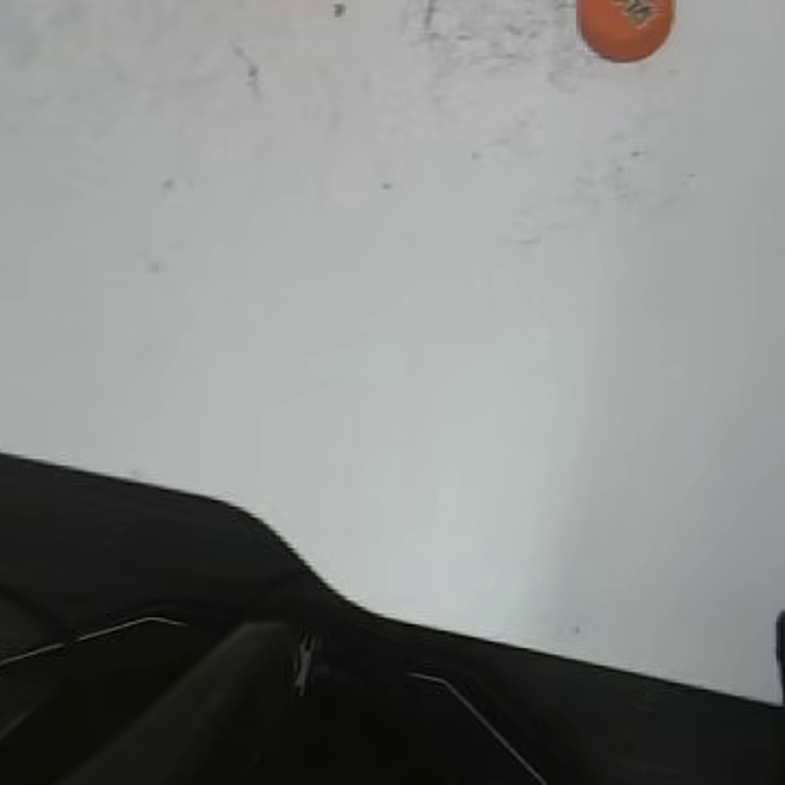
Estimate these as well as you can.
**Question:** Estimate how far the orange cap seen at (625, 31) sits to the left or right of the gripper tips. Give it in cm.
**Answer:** Right 3.1 cm

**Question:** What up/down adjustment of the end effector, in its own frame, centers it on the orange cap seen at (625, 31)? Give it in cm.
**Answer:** Up 6.3 cm

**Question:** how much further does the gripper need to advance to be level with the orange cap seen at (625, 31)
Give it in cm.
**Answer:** Roughly 24.1 cm

